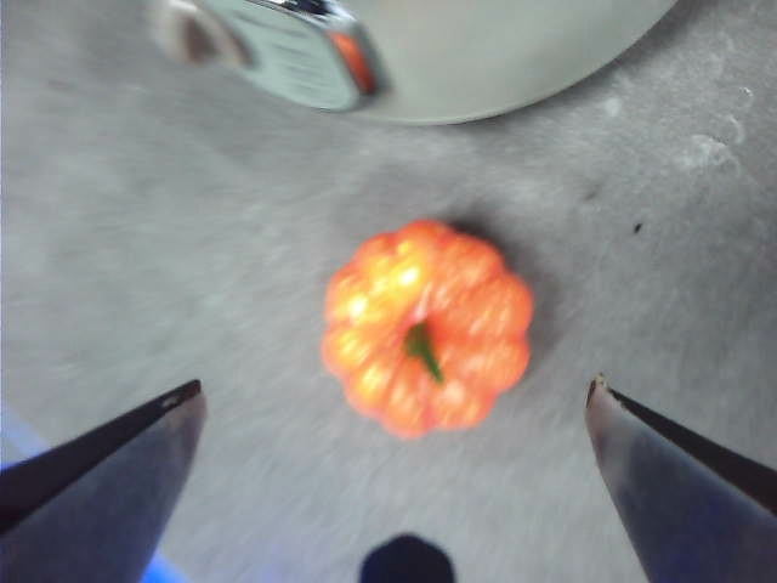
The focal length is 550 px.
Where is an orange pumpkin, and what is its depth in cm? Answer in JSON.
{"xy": [425, 343], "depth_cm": 20.1}
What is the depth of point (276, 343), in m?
0.263
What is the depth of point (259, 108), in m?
0.275
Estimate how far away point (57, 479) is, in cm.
8.3
